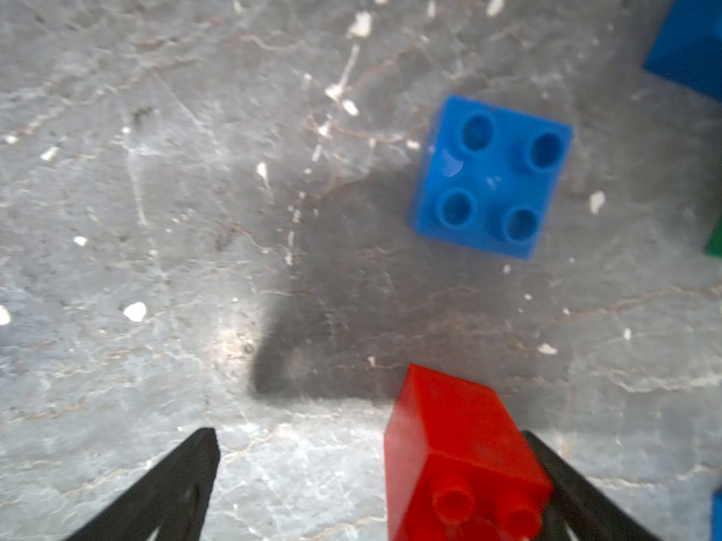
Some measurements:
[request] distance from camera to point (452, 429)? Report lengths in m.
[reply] approximately 0.081 m
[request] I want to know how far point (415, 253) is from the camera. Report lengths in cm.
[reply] approximately 9.9 cm
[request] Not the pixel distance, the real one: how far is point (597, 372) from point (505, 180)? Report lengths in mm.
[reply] approximately 79 mm
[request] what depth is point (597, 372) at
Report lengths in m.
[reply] approximately 0.105 m
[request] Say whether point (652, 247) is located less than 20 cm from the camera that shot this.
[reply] yep
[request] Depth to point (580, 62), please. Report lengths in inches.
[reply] approximately 3.3 in
